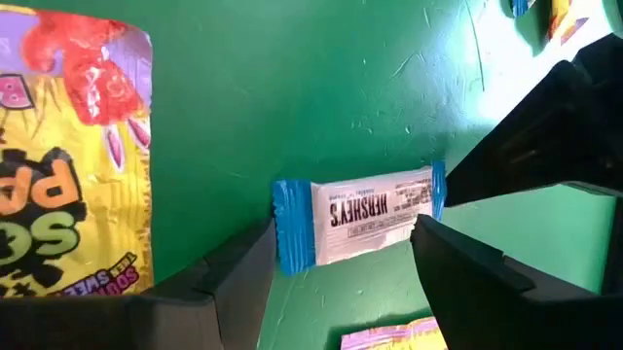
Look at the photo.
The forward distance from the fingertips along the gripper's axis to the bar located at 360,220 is 16 mm.
